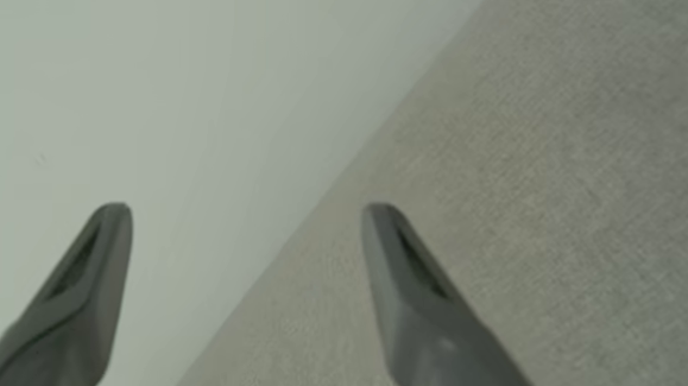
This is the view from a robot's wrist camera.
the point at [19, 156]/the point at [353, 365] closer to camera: point at [353, 365]
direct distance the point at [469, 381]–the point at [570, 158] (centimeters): 21
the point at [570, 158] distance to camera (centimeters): 26
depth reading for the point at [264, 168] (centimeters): 69
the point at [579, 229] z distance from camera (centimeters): 24
